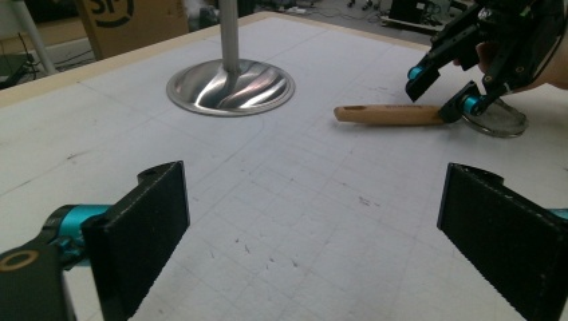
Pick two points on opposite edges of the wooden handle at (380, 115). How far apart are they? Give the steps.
Physical span: about 10.7 cm
Edges: (335, 115), (438, 115)
Span in the image = 438 - 335 = 103 px
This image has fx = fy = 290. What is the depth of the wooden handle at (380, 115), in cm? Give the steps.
Depth = focal length * physical span / span in the image = 290 * 10.7 / 103 = 30.1 cm
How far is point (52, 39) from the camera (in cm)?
204.9
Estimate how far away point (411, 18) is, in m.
2.74
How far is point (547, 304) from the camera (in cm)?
6.0
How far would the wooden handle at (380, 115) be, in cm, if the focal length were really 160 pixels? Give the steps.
Depth = focal length * physical span / span in the image = 160 * 10.7 / 103 = 16.6 cm
